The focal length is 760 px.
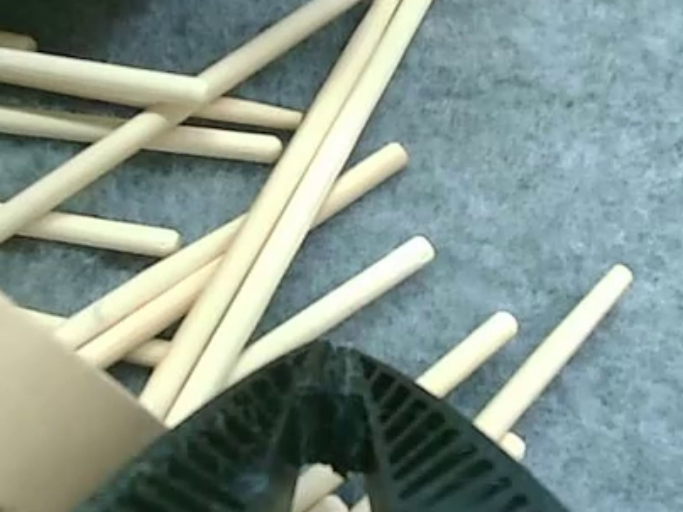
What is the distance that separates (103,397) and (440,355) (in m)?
0.072

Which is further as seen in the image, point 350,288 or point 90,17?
point 90,17

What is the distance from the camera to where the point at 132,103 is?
0.159m

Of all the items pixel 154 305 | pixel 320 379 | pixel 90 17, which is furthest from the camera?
pixel 90 17

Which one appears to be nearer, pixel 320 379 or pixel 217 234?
pixel 320 379

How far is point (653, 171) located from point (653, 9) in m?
0.039

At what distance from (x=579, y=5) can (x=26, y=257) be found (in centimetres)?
12.8

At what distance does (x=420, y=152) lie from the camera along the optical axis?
0.158 metres

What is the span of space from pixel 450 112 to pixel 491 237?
0.094ft

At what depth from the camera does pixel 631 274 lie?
6.00 inches

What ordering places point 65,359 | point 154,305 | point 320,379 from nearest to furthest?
point 65,359, point 320,379, point 154,305

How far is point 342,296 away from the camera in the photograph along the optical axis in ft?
0.478

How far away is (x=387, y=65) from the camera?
0.515 feet

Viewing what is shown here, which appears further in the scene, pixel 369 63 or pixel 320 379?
pixel 369 63

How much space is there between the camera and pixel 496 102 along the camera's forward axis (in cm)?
16.1

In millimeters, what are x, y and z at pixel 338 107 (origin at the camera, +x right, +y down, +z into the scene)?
(-1, -30, 153)

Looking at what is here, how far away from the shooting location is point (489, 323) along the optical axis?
0.475ft

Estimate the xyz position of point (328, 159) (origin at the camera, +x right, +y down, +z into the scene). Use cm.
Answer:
(-0.2, -1.9, 14.9)

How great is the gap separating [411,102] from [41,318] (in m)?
0.085

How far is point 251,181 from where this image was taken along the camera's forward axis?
6.20 inches

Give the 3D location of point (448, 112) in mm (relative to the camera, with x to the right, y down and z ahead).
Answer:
(23, -31, 160)

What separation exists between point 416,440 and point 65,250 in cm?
8.6

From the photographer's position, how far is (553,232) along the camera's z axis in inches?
6.09
